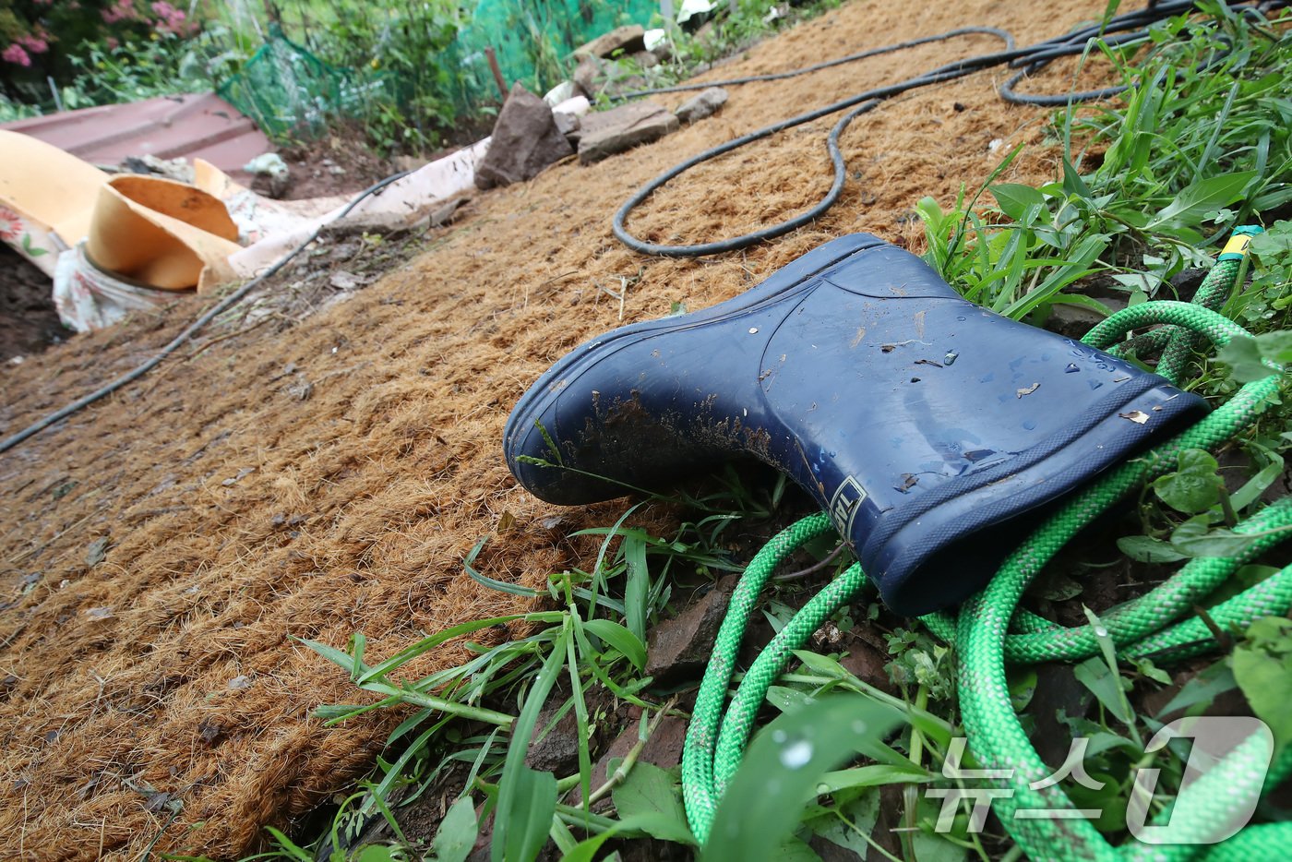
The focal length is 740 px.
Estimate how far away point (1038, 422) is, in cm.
30.2
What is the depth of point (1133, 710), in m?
0.277
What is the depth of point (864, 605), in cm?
33.4
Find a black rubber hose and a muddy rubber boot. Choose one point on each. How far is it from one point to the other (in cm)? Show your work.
Black rubber hose: at (831, 144), depth ≈ 63.0 cm
Muddy rubber boot: at (850, 415), depth ≈ 32.7 cm
Gap in the image plane ≈ 24.6 cm
Depth gap = 63.0 − 32.7 = 30.3 cm
Total distance = √(gap in the image plane² + depth gap²) = √(24.6² + 30.3²) = 39.0 cm
